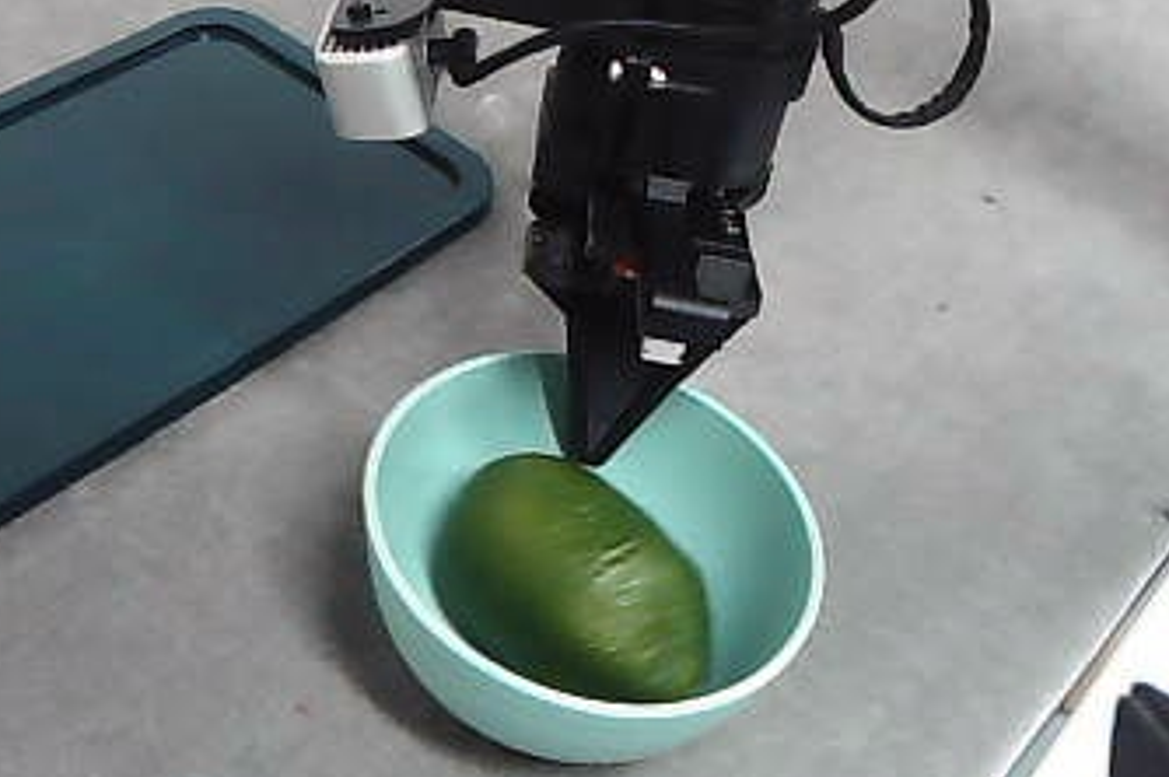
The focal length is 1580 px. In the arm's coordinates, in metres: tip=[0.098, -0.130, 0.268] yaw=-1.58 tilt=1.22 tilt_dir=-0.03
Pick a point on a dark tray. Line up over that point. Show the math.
Dark tray: pixel (50, 267)
Where the gripper would land: below the picture
Gap right in the picture ≈ -0.144 m
Gap up in the picture ≈ 0.347 m
Picture right, in the arm's axes = (cos(yaw), sin(yaw)) = (cos(-1.58), sin(-1.58)) = (-0.009, -1.000)
Picture up, in the arm's axes = (-sin(yaw), cos(yaw)) = (1.000, -0.009)
Move = gap right × picture right + gap up × picture up = -0.144 × (-0.009, -1.000) + 0.347 × (1.000, -0.009) = (0.348, 0.141) m
Target = tip + move = (0.098, -0.130) + (0.348, 0.141) = (0.446, 0.011) m
Distance to move = √(0.348² + 0.141²) = 0.375 m
Lined up before moving (within 0.02 m)? 0.375 ≥ 0.02, so no
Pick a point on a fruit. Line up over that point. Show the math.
Fruit: pixel (579, 572)
Where the gripper would land: below the picture
Gap right in the picture ≈ 0.026 m
Gap up in the picture ≈ 0.198 m
Picture right, in the arm's axes = (cos(yaw), sin(yaw)) = (cos(-1.58), sin(-1.58)) = (-0.009, -1.000)
Picture up, in the arm's axes = (-sin(yaw), cos(yaw)) = (1.000, -0.009)
Move = gap right × picture right + gap up × picture up = 0.026 × (-0.009, -1.000) + 0.198 × (1.000, -0.009) = (0.198, -0.028) m
Target = tip + move = (0.098, -0.130) + (0.198, -0.028) = (0.296, -0.158) m
Distance to move = √(0.198² + (-0.028)²) = 0.200 m
Lined up before moving (within 0.02 m)? 0.200 ≥ 0.02, so no
